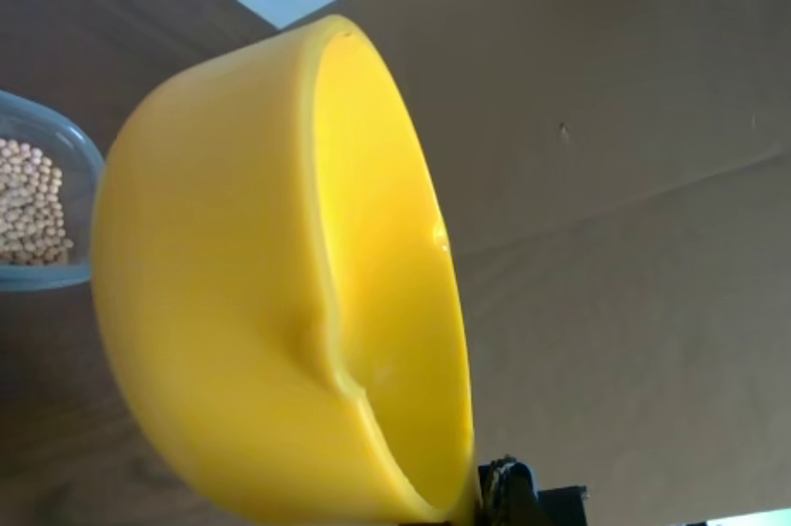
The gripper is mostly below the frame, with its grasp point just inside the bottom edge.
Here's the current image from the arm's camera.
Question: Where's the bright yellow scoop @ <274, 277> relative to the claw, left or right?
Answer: left

